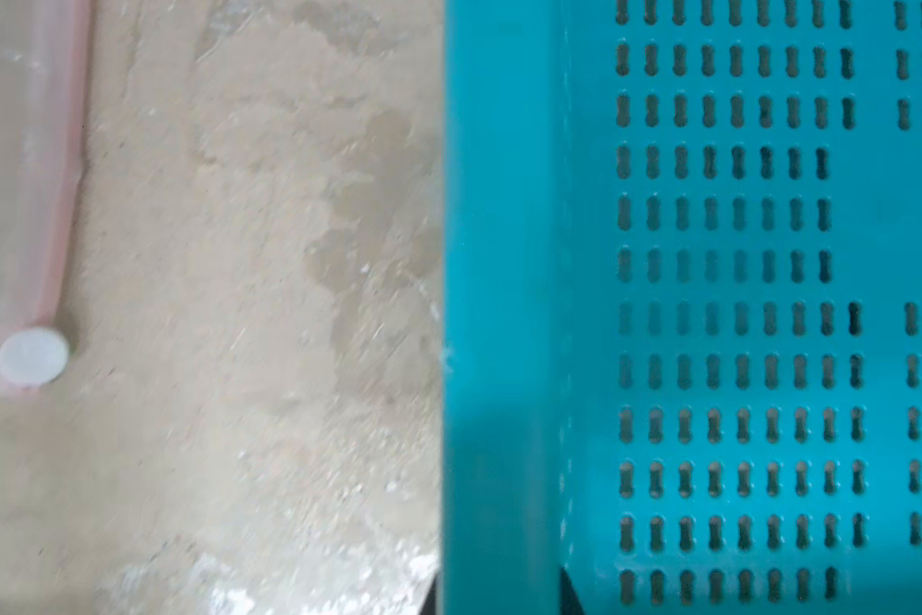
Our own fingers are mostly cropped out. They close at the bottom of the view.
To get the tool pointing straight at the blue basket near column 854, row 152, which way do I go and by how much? Shift 0.10 m right and 0.05 m up.
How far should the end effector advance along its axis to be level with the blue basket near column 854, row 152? I'd say 0.09 m.
